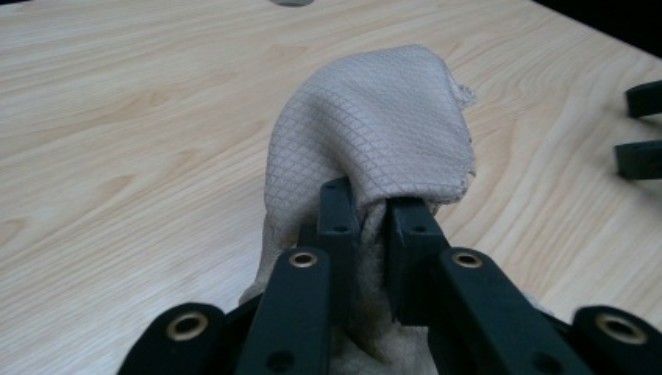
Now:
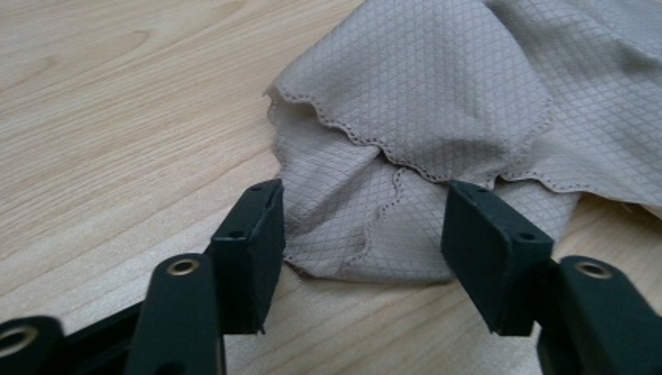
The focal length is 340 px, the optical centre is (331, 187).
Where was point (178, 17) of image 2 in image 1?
[60, 199]
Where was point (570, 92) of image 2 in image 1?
hidden
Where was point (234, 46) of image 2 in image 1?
[116, 233]
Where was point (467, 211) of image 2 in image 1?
on the gripper
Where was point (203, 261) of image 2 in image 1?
on the gripper
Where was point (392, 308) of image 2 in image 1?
out of view
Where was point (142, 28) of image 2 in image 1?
[17, 216]
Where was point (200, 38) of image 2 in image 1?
[81, 225]
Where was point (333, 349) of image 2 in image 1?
out of view
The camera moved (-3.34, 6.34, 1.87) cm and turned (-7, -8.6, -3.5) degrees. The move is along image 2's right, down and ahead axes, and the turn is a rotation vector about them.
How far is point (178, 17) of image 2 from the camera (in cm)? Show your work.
Same point in image 1: (60, 199)
Lens distortion: small
With the camera's turn undone = (60, 199) rotated by (7, 8.6, 3.5) degrees = (135, 145)
Parallax in y = 145 - 17 = 128 px
Pixels from centre = 145 - 187 = -42 px
Depth = (focal length * move down - pixels from centre * move ahead) / parallax = (340 * 6.34 - (-42) * 1.87) / 128 = (2155.6 - (-78.54)) / 128 = 2234.14 / 128 = 17.5 cm
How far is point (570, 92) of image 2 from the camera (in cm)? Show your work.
Same point in image 1: hidden, so can't triangulate
Estimated depth ≈ 11.8 cm
